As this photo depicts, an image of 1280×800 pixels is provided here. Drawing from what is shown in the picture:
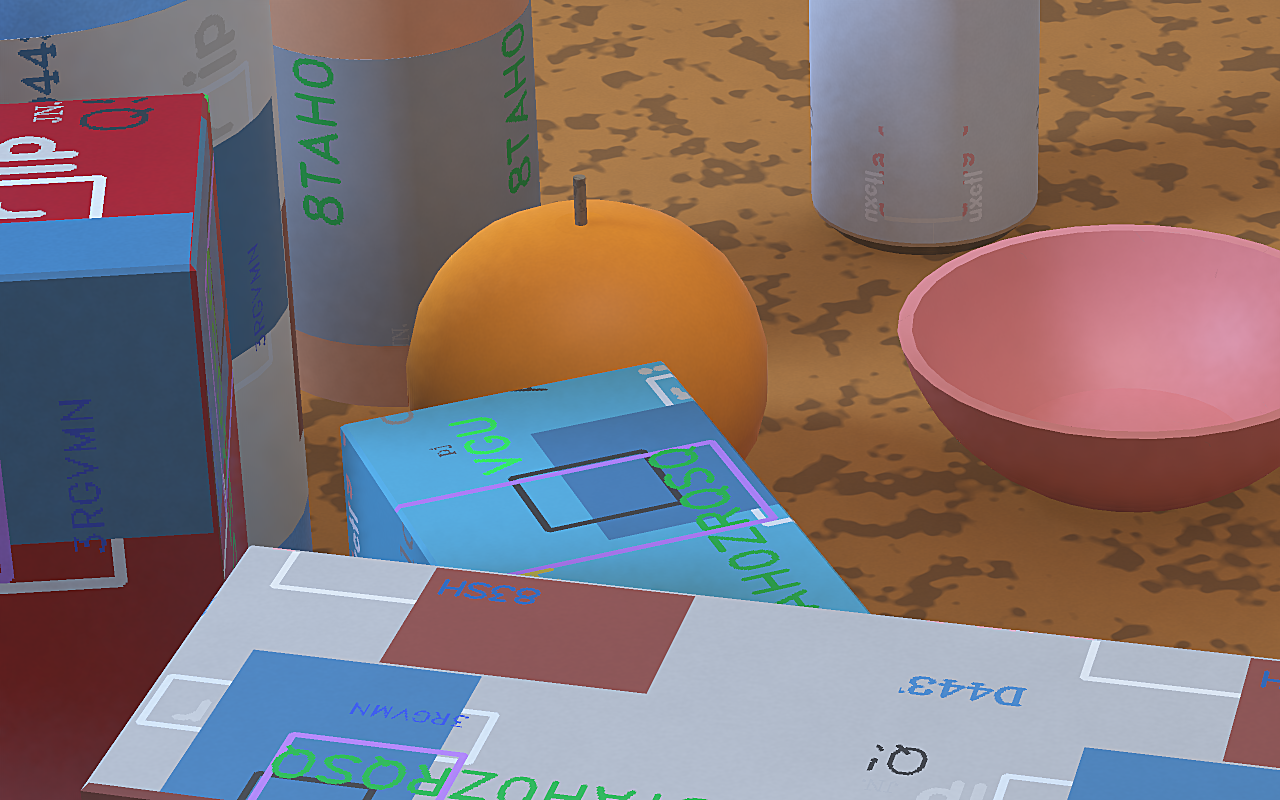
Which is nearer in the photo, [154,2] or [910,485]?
[154,2]

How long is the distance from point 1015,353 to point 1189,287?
0.041 m

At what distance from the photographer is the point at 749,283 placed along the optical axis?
0.976 meters

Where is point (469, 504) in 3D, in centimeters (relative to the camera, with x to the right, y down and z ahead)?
(-2.9, 1.8, 73.4)

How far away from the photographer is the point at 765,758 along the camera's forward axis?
51.1 cm

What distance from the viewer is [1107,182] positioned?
3.338 feet

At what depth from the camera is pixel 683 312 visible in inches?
33.01

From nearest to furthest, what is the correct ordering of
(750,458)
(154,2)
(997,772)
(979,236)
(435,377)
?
(997,772) → (154,2) → (435,377) → (750,458) → (979,236)

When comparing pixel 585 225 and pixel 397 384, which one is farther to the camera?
pixel 397 384

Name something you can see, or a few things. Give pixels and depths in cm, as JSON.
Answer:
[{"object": "bowl", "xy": [1107, 362], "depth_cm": 92.0}]

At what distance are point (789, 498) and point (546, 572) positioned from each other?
7.14 inches

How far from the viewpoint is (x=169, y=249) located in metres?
0.623

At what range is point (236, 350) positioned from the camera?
77.0 cm

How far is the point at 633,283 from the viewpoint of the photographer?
837mm

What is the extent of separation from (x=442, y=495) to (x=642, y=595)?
0.637 ft

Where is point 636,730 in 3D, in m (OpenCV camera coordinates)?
(0.000, 0.040, 0.518)

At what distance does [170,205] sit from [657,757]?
16.1 cm

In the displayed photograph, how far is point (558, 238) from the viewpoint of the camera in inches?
33.31
